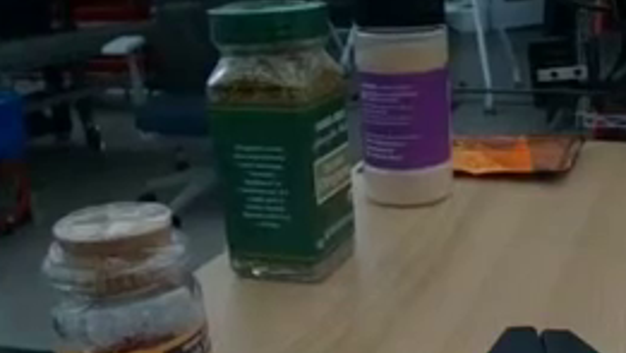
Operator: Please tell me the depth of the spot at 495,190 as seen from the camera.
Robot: around 0.43 m
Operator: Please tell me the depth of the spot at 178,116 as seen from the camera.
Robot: around 3.27 m
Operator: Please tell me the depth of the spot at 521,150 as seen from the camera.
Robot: around 0.47 m
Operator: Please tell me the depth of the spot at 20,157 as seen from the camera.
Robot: around 3.31 m
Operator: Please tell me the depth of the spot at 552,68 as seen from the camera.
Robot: around 0.60 m
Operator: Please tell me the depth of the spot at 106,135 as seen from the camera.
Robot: around 4.56 m
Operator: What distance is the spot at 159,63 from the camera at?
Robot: around 3.57 m
